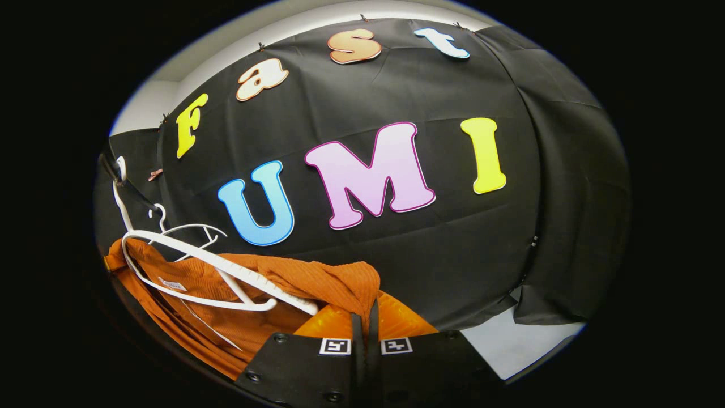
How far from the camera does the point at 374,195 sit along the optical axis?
1.758 feet

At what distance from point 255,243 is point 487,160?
90.6cm

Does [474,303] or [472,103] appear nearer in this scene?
[472,103]

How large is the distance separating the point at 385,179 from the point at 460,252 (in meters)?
0.420

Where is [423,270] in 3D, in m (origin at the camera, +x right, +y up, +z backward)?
(0.224, -0.259, -0.613)

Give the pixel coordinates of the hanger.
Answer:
(198, 272)

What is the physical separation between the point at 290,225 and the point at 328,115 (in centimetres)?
42.5

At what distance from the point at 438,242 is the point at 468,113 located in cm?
52.8

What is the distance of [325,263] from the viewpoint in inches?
23.90

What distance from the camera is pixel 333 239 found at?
58.1 cm

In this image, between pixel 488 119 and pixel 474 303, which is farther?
pixel 474 303

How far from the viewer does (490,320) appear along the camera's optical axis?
2.592 ft

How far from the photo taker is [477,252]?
0.595 m

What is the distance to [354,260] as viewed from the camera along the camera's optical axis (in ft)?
1.973

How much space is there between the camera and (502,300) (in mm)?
822

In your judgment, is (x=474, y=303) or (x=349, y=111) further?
(x=474, y=303)

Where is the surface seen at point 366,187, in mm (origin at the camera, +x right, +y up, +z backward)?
(8, 73, -530)

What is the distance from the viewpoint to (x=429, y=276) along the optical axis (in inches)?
24.53
